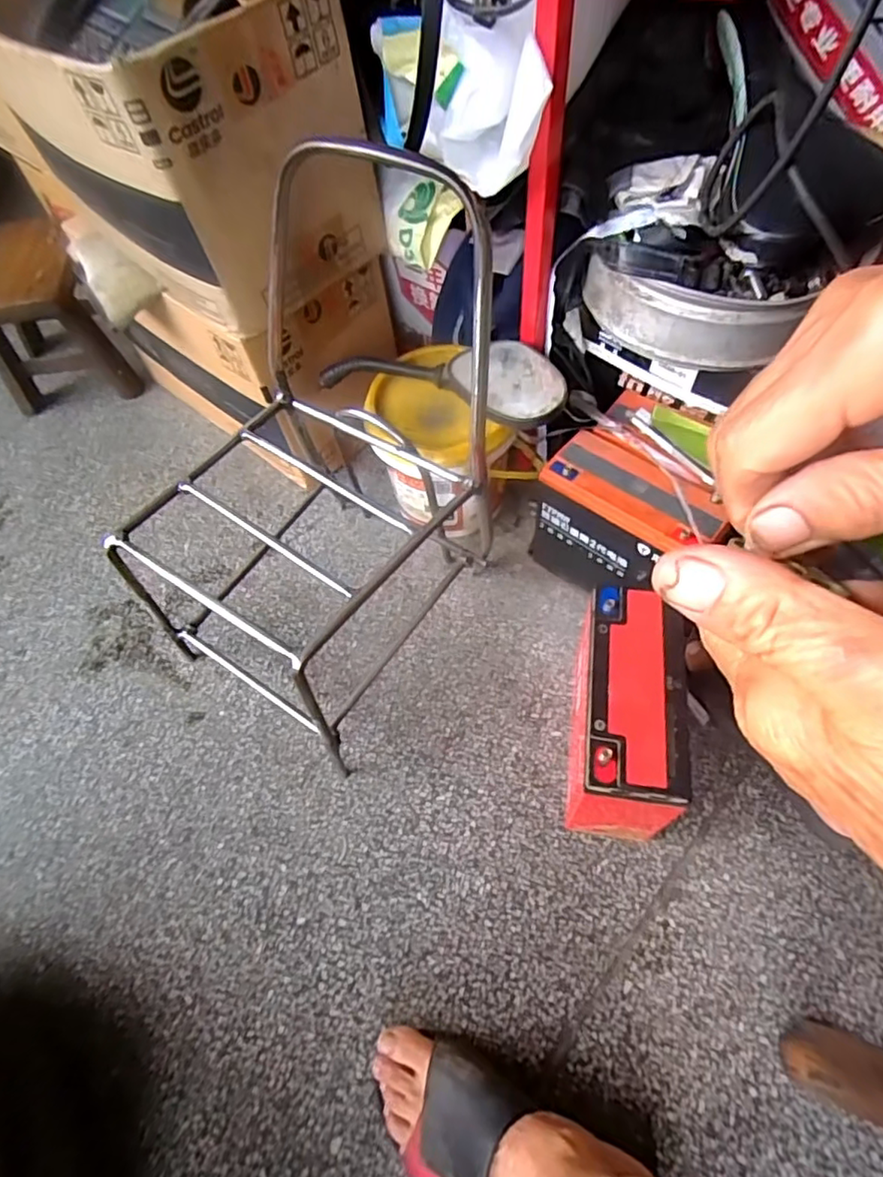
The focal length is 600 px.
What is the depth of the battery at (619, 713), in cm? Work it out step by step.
Edge pixels: (641, 588), (625, 839)
Physical size ~ 23.5 cm
Apparent size = sqrt((641 - 625)**2 + (839 - 588)**2) = 252 px
Depth = focal length * physical size / apparent size = 600 * 23.5 / 252 = 56.0 cm
